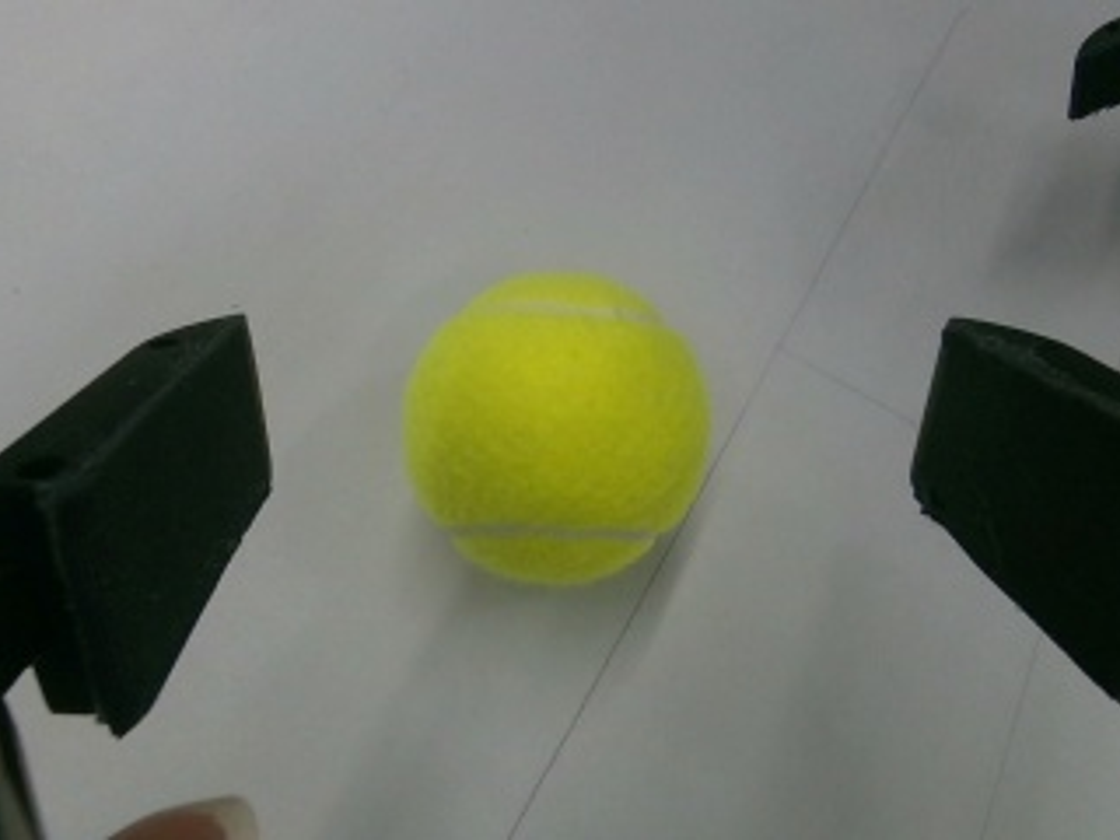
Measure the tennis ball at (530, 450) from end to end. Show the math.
Physical span ≈ 5.9 cm
Edges: (444, 528), (666, 330)
Span in pixels = √((666 − 444)² + (528 − 330)²) = 297 px
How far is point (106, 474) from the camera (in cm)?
6.6
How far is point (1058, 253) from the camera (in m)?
0.25
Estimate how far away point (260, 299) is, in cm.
21.3
